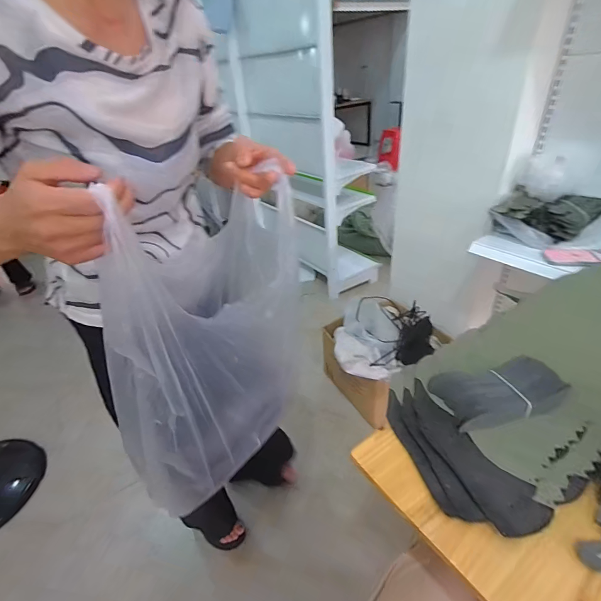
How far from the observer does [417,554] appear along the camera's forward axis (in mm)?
652

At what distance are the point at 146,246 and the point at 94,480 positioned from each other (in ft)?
5.120

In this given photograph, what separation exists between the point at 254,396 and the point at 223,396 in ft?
0.246

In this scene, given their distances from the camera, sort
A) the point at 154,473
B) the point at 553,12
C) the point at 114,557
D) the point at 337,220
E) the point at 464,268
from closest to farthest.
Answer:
the point at 154,473, the point at 553,12, the point at 114,557, the point at 464,268, the point at 337,220

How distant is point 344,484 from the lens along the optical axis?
54.08 inches

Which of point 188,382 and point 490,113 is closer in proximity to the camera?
point 188,382

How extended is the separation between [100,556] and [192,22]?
1607 millimetres

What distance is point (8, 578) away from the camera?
1.455m

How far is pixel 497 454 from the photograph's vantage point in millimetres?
507

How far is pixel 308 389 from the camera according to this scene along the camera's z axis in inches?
66.55

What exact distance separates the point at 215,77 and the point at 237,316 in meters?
0.488

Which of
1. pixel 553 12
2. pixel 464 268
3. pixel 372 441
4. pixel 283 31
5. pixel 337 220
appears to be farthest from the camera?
pixel 283 31

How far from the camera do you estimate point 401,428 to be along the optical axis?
0.588m

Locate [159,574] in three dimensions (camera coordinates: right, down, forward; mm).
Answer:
(-472, 920, 1191)

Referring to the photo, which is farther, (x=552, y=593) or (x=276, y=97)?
(x=276, y=97)

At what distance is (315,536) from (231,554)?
1.027 ft

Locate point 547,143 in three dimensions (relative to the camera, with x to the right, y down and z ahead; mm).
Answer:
(864, -548, 1238)

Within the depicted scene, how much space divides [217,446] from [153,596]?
104.6 cm

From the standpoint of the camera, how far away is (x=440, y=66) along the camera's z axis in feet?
4.497

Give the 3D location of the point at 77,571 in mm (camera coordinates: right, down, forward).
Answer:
(-780, 944, 1237)

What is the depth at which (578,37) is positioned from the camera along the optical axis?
1088mm

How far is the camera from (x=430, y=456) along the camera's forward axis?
53.8 centimetres
